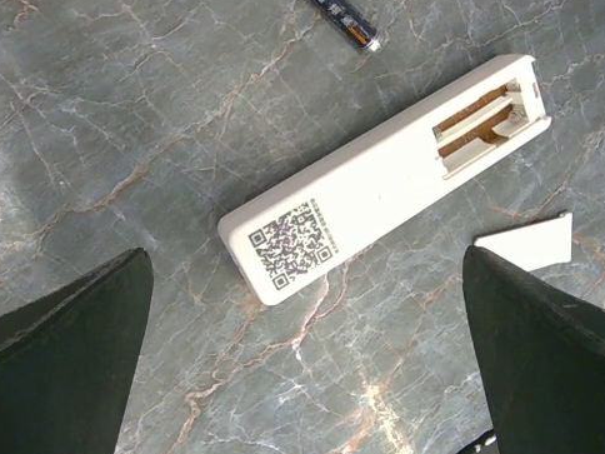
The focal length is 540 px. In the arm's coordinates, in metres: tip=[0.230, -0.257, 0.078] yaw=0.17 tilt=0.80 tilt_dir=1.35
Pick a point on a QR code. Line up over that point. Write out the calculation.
QR code: at (290, 242)
Where the gripper would land: (257, 227)
Offset right in the image ~ 0.013 m
Offset up in the image ~ -0.007 m
Image right, in the arm's axes = (cos(yaw), sin(yaw)) = (cos(0.17), sin(0.17)) = (0.986, 0.169)
Image up, in the arm's axes = (-sin(yaw), cos(yaw)) = (-0.169, 0.986)
Move = offset right * image right + offset up * image up = 0.013 * (0.986, 0.169) + (-0.007) * (-0.169, 0.986) = (0.014, -0.005) m
Goal = tip + move = (0.230, -0.257) + (0.014, -0.005) = (0.244, -0.262) m
Length of the move = sqrt(0.014**2 + (-0.005)**2) = 0.015 m
Lined up before the move (within 0.02 m)? 0.015 < 0.02, so yes
